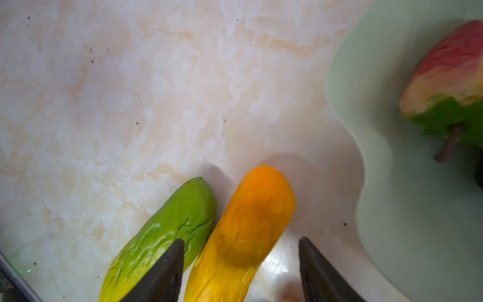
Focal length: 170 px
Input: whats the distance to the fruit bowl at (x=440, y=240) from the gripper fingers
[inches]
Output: approx. 4 inches
